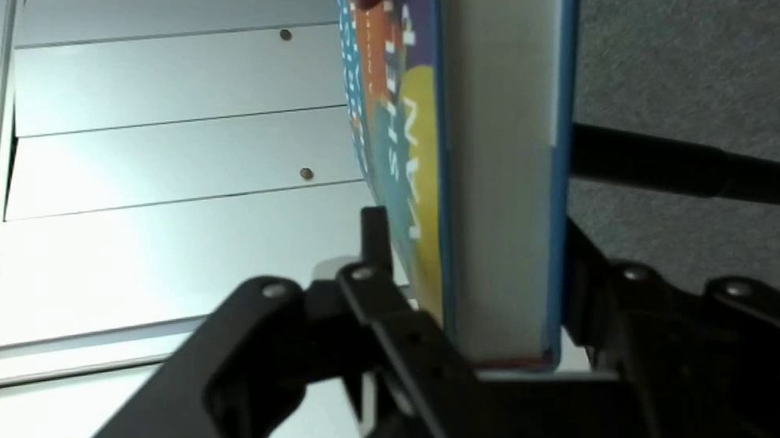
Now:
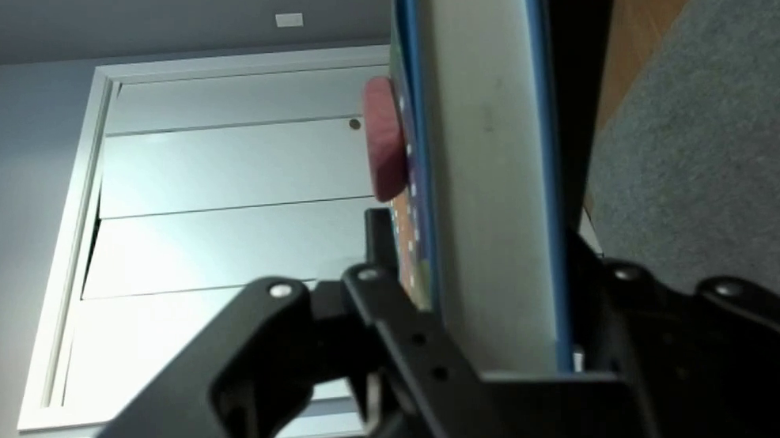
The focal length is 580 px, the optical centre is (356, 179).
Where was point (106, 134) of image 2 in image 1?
[15, 46]
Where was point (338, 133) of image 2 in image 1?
[270, 44]
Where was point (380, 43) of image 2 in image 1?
out of view
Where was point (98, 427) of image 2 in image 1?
[35, 344]
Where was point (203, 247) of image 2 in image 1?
[133, 164]
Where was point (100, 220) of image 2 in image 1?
[16, 138]
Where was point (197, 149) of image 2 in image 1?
[118, 61]
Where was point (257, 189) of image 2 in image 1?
[186, 103]
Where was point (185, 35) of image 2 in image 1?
out of view
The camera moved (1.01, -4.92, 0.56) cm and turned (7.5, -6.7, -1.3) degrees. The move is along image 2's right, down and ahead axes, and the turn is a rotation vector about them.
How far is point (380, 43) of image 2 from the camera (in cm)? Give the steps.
Match in image 1: out of view, so can't triangulate
Estimated depth ≈ 305.6 cm
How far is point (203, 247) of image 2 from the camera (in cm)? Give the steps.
Match in image 1: (133, 164)
Lens distortion: small
Without the rotation = (133, 164) rotated by (-7.5, 6.7, 1.3) degrees = (207, 235)
Parallax in y = 235 − 247 = -12 px
Pixels from centre = 235 − 179 = 56 px
Depth = (focal length × move down − pixels from centre × move ahead) ÷ parallax = (580 × (-4.92) − 56 × 0.56) ÷ (-12) = (-2853.6 − 31.36) ÷ (-12) = -2884.96 ÷ (-12) = 240.4 cm
